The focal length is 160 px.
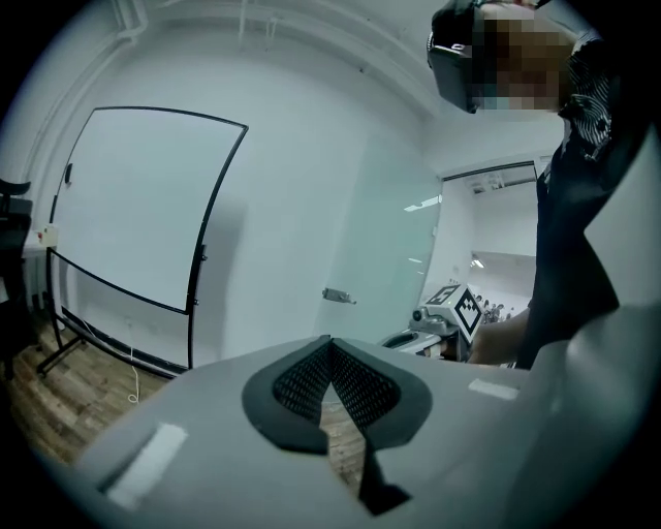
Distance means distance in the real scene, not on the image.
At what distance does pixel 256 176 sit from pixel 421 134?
2.188 meters

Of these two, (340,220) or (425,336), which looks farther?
(340,220)

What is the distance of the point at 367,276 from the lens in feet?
4.011

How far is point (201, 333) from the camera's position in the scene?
84.5 centimetres

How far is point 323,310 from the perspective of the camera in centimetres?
113.5

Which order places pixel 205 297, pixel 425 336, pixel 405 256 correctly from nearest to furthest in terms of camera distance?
pixel 425 336, pixel 205 297, pixel 405 256

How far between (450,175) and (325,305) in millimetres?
1881

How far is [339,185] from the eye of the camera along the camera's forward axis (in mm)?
1151

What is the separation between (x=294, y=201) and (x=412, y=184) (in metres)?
1.163

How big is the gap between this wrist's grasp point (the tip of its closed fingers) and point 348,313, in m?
1.142

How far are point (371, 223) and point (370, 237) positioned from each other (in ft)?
0.369

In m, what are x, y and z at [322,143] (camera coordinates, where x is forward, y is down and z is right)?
(1.093, -0.986, -0.062)

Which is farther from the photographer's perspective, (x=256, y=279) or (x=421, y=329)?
(x=256, y=279)

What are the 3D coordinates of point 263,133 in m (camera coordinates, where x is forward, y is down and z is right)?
(0.935, -0.990, -0.507)

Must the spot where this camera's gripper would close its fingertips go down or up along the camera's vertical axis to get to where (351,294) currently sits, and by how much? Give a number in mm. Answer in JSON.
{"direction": "down", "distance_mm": 195}

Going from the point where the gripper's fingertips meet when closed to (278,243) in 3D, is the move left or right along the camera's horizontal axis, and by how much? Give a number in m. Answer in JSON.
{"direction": "left", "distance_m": 0.360}

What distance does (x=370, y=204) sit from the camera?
1.225m

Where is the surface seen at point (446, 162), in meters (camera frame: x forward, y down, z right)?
(1.371, -1.166, 1.348)

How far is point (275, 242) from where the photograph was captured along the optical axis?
1.014 meters

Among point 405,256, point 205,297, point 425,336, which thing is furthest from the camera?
point 405,256

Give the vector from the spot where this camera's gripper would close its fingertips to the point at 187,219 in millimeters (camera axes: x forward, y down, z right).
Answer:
(474, -265, -700)

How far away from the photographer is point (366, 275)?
1.219m

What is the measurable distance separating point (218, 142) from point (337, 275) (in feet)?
3.704

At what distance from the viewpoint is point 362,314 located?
122.0 centimetres

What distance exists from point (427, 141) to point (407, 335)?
259.0cm

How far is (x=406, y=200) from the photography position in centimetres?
132.1

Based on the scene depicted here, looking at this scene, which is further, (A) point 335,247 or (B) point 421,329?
(A) point 335,247
